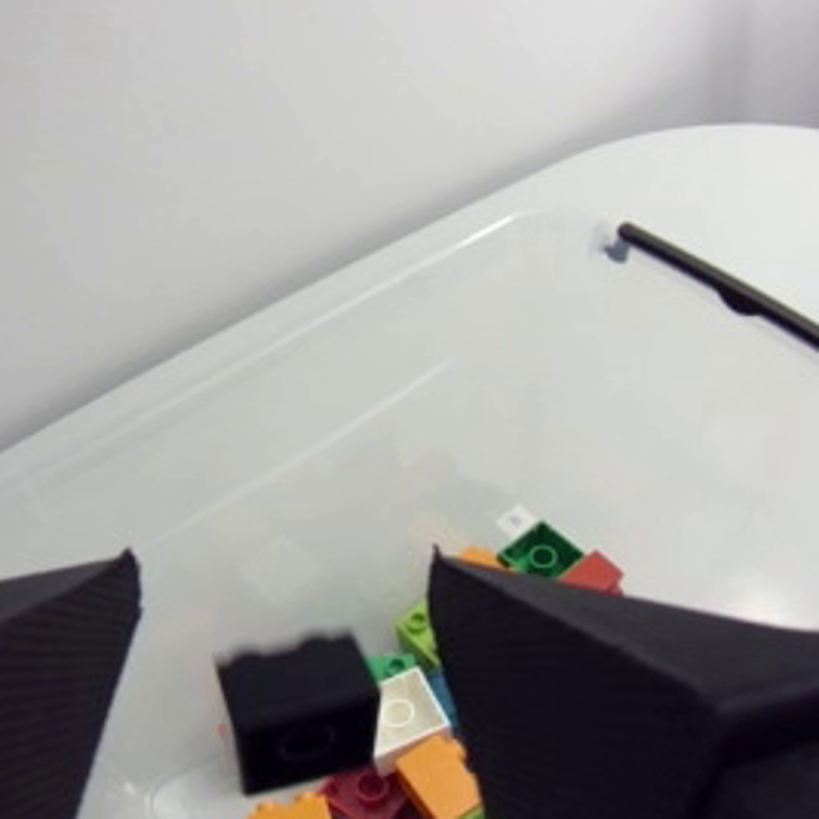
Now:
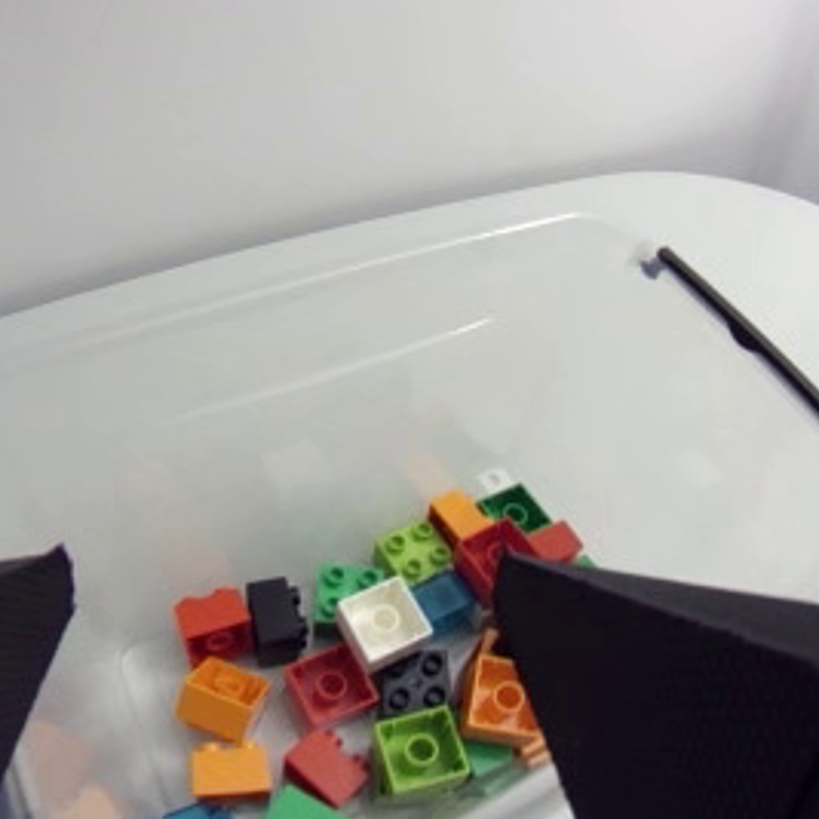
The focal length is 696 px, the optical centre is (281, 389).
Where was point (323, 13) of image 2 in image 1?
[222, 75]
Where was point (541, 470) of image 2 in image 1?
[560, 500]
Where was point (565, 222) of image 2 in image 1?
[510, 227]
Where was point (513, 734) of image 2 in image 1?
hidden
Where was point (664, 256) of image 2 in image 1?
[626, 234]
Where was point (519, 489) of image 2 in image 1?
[542, 527]
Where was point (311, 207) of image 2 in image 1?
[265, 276]
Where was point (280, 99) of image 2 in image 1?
[202, 175]
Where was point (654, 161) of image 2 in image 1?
[608, 133]
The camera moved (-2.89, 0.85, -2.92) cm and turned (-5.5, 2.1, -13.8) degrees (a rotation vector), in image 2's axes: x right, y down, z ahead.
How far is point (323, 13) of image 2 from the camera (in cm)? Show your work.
Same point in image 1: (222, 75)
Lens distortion: too large to triangulate
Depth ≈ 44.6 cm
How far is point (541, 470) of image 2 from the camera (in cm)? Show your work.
Same point in image 1: (560, 500)
Lens distortion: too large to triangulate
Depth ≈ 35.2 cm
